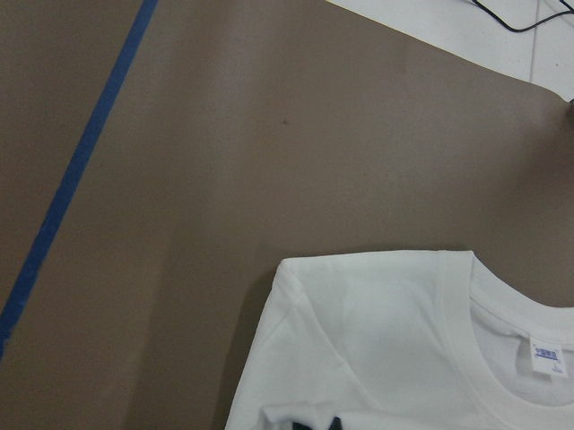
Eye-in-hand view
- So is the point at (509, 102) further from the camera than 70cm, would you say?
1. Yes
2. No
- 2
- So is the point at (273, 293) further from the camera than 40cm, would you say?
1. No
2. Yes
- 1
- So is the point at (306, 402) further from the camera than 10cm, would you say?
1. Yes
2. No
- 1
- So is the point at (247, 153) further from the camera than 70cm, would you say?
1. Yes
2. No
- 2
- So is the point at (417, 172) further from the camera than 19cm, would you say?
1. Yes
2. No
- 1
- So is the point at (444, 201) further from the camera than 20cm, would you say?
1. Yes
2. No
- 1
